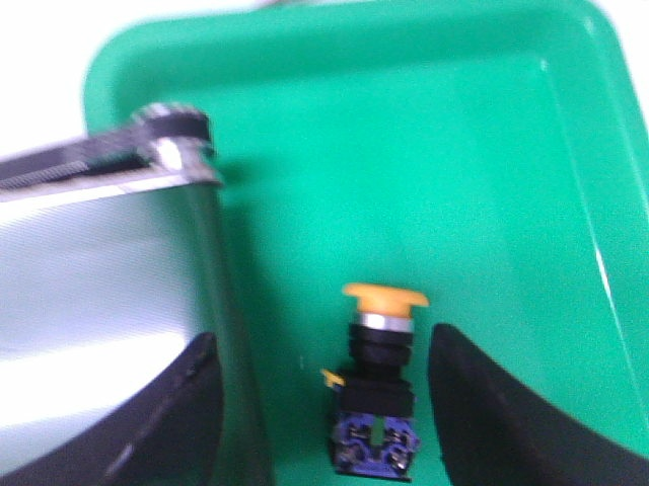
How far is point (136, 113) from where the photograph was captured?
8.72 inches

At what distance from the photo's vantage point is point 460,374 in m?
0.091

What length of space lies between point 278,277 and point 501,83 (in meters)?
0.162

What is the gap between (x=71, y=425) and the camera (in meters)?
0.156

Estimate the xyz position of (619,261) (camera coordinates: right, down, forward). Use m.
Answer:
(0.153, 0.016, 0.258)

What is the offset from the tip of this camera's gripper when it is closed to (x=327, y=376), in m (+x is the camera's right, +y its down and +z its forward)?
(0.000, 0.032, 0.103)

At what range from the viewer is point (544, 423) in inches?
2.93

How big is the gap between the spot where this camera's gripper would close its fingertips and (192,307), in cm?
6.9

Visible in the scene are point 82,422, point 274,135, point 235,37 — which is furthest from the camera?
point 274,135

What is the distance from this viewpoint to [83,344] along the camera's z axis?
0.161 metres

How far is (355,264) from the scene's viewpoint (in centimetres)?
24.6

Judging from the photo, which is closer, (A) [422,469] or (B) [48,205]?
(B) [48,205]

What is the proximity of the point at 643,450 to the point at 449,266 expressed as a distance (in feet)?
0.431

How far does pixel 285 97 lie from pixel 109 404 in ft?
0.538

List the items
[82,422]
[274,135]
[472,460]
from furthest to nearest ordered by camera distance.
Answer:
[274,135], [82,422], [472,460]

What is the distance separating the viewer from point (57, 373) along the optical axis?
0.520 feet

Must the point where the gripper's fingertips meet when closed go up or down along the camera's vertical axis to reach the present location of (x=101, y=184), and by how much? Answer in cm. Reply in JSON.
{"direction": "up", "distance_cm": 4.8}

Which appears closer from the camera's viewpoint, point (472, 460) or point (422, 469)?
point (472, 460)

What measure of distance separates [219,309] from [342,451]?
85 millimetres

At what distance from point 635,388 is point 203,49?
26.8 centimetres

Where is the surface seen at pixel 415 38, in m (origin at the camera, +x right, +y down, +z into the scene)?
(0.047, -0.097, 0.253)

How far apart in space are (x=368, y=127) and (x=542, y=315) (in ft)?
0.429

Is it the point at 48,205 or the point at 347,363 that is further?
the point at 347,363

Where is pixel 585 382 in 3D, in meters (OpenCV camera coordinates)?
(0.132, 0.075, 0.251)

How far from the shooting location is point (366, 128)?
260 mm

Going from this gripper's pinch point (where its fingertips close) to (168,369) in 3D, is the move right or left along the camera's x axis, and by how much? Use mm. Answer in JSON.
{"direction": "left", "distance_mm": 31}

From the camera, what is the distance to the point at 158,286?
167 millimetres
